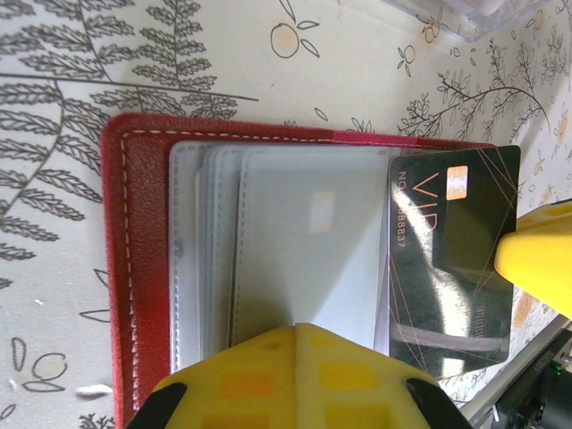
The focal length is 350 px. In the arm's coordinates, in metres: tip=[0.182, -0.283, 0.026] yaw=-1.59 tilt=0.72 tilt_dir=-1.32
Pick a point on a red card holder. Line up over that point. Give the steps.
Red card holder: pixel (138, 140)
Spot straight below the gripper: (267, 322)
Gap right in the picture: about -0.031 m
Gap up in the picture: about 0.054 m
Picture right, in the arm's axes = (cos(yaw), sin(yaw)) = (cos(-1.59), sin(-1.59)) = (-0.019, -1.000)
Picture up, in the arm's axes = (-sin(yaw), cos(yaw)) = (1.000, -0.019)
Move = gap right * picture right + gap up * picture up = -0.031 * (-0.019, -1.000) + 0.054 * (1.000, -0.019) = (0.055, 0.030) m
Goal = tip + move = (0.182, -0.283) + (0.055, 0.030) = (0.237, -0.253) m
Length of the move = sqrt(0.055^2 + 0.030^2) = 0.063 m
Lined up before moving (within 0.02 m)? 0.063 >= 0.02, so no
